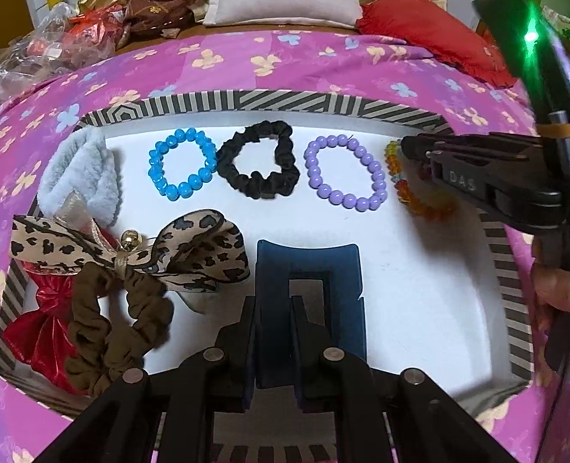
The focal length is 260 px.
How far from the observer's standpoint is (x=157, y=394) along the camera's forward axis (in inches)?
2.28

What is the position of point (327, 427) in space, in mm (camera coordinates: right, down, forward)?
(23, 103, 108)

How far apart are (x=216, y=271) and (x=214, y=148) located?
4.04 inches

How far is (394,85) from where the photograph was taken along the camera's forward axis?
0.282m

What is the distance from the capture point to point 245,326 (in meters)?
0.089

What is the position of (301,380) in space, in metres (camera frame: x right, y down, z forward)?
(0.005, 0.043, 0.068)

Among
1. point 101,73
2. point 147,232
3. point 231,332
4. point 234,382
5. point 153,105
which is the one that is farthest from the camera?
point 101,73

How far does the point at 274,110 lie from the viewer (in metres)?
0.197

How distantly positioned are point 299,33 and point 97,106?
338 mm

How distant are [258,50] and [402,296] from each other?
1.118 feet

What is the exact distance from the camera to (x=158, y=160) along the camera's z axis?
17.9cm

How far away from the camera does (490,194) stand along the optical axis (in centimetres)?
9.3

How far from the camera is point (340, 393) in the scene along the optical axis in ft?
0.201

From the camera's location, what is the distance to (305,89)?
0.807 feet

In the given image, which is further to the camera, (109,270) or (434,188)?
(434,188)

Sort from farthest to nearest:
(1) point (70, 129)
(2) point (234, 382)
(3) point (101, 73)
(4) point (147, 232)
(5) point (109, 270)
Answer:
(3) point (101, 73), (1) point (70, 129), (4) point (147, 232), (5) point (109, 270), (2) point (234, 382)

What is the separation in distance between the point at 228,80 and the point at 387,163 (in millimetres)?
194

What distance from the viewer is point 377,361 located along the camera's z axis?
12.8 cm

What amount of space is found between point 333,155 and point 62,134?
1.031ft

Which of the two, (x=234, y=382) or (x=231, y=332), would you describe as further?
(x=231, y=332)

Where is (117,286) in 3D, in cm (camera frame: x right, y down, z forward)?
(-10.5, 3.4, 13.7)

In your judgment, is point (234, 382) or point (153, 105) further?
point (153, 105)

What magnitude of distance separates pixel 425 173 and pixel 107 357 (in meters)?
0.253
